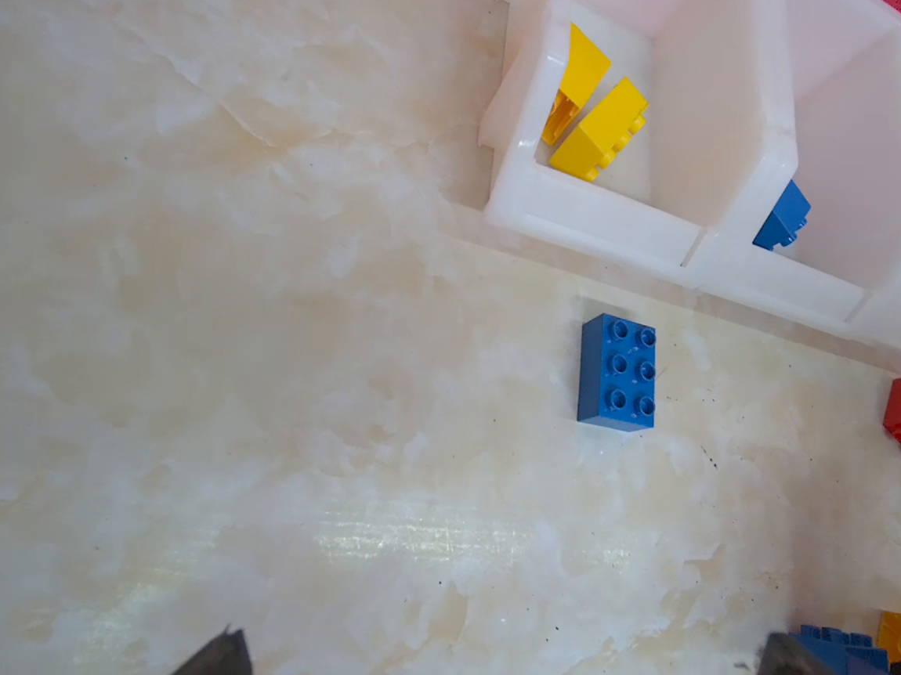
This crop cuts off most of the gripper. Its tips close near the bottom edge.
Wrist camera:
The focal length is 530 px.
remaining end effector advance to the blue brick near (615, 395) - 0.151 meters.
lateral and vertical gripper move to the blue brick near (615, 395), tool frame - Right 0.055 meters / down 0.038 meters.
